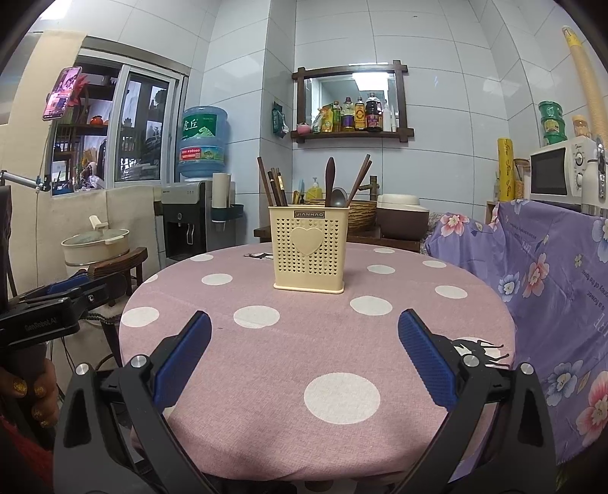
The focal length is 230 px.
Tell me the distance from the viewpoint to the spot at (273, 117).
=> 1187 mm
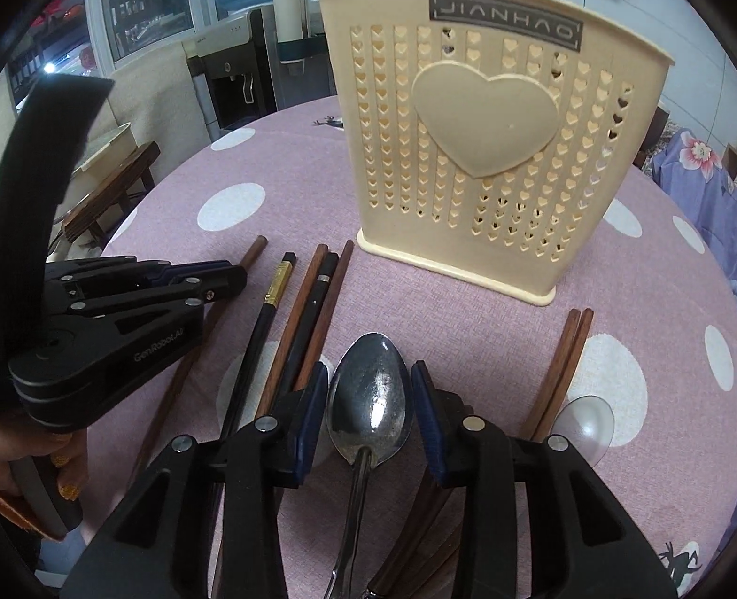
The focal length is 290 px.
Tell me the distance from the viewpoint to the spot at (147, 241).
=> 217 mm
